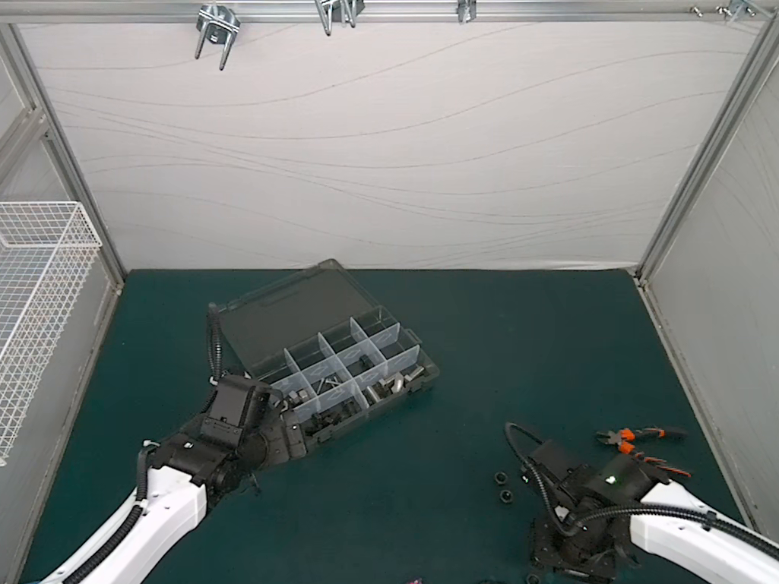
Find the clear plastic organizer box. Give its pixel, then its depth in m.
(327, 348), 1.055 m
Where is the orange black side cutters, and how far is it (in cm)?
(623, 439), 96.8 cm
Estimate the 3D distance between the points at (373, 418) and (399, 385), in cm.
7.7
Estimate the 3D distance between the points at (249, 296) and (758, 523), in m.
1.027
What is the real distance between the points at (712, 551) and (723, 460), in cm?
61.4
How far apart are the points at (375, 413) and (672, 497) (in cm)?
52.4
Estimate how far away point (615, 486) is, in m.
0.582
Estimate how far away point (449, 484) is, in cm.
93.1
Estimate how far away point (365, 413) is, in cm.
98.7
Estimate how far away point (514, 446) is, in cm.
69.2
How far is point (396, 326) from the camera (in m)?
1.086
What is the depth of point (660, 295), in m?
1.272
